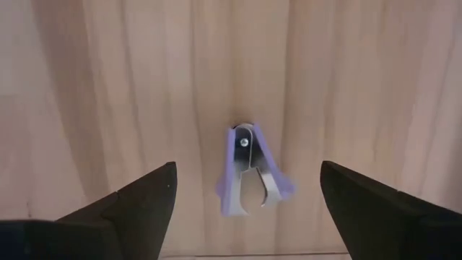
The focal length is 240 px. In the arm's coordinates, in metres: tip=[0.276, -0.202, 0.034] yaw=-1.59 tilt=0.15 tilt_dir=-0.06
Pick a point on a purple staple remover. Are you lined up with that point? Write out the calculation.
Purple staple remover: pixel (249, 155)
Going straight down, the gripper lands at: (246, 151)
Gap right in the picture ≈ 0.002 m
Gap up in the picture ≈ -0.003 m
Picture right, in the arm's axes = (cos(yaw), sin(yaw)) = (cos(-1.59), sin(-1.59)) = (-0.019, -1.000)
Picture up, in the arm's axes = (-sin(yaw), cos(yaw)) = (1.000, -0.019)
Move = gap right × picture right + gap up × picture up = 0.002 × (-0.019, -1.000) + (-0.003) × (1.000, -0.019) = (-0.003, -0.002) m
Target = tip + move = (0.276, -0.202) + (-0.003, -0.002) = (0.273, -0.204) m
Length of the move = √((-0.003)² + (-0.002)²) = 0.004 m
Lined up (within 0.02 m)? 0.004 < 0.02, so yes
